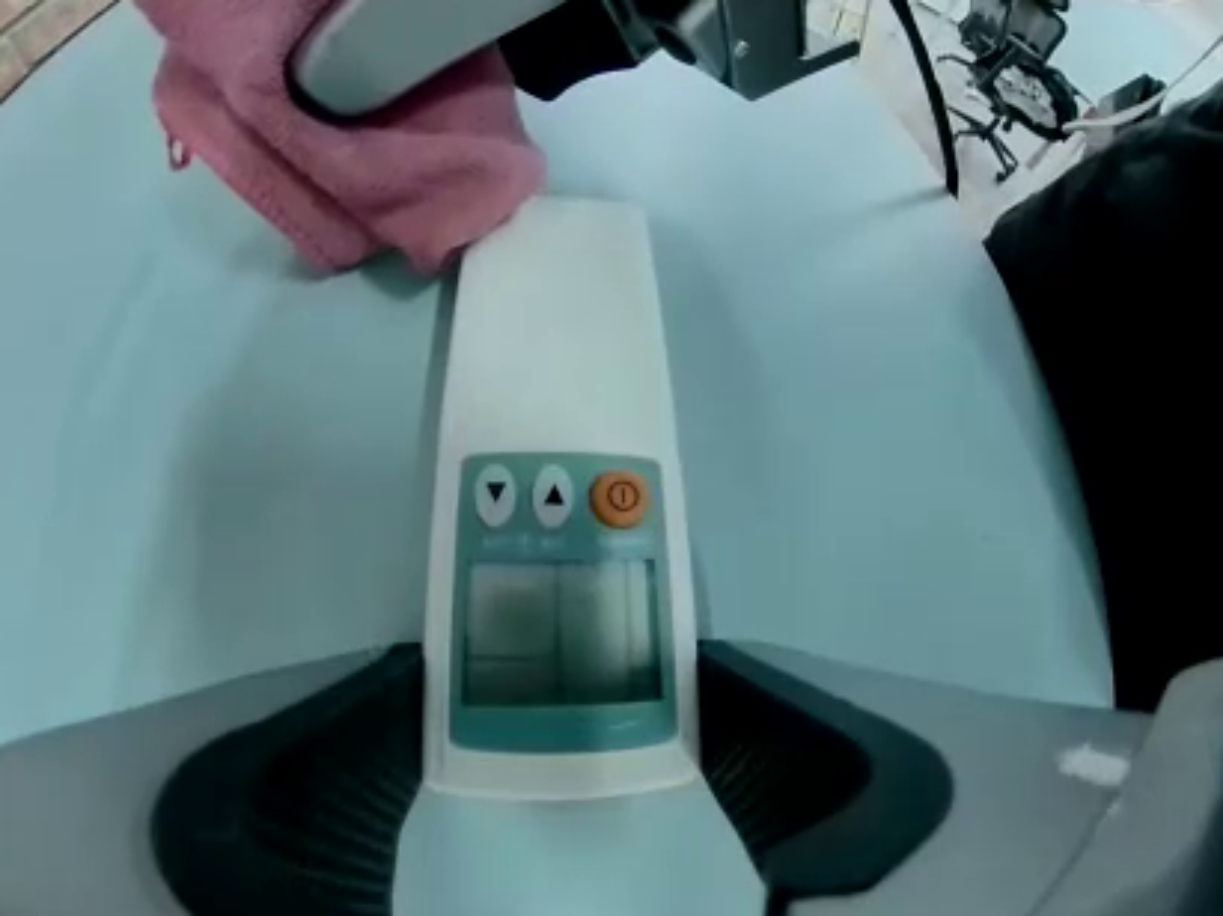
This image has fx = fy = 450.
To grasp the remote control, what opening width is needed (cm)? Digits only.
5.8
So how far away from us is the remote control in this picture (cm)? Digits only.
10.6
